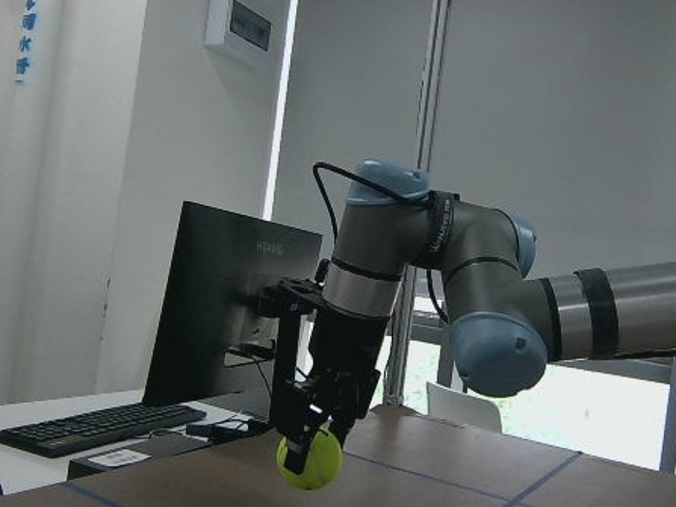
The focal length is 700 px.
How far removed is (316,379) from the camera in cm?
70.3

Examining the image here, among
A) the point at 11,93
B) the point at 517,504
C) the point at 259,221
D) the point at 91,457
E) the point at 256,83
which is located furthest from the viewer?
the point at 256,83

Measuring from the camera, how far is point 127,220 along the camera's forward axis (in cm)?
241.1

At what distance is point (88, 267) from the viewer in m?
2.41

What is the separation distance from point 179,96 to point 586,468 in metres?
1.98

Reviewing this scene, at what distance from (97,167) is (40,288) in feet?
1.57

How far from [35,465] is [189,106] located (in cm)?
175.0

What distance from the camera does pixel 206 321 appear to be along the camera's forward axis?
114.6 cm

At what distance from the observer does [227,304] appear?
119.7 cm

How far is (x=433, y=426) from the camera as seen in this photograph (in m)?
1.31

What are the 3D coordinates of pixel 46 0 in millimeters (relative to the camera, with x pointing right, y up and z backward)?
(-1010, 875, -2481)

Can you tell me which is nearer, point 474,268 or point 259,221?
point 474,268

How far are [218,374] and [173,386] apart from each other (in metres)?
0.12

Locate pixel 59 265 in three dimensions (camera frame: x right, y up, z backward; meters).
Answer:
(-0.961, -0.042, -2.467)

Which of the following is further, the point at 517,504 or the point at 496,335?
the point at 517,504

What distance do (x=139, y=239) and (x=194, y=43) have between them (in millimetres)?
762

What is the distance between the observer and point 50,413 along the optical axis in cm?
145.3

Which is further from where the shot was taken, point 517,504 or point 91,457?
point 91,457

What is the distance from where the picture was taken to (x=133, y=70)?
2390mm

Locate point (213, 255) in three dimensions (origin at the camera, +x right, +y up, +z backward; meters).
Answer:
(-0.200, -0.003, -1.141)

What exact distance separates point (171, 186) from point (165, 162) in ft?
0.30

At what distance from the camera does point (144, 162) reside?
245.4 centimetres

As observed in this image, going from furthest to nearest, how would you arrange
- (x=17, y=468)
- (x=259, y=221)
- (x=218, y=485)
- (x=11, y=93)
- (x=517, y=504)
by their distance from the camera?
(x=11, y=93)
(x=259, y=221)
(x=17, y=468)
(x=517, y=504)
(x=218, y=485)
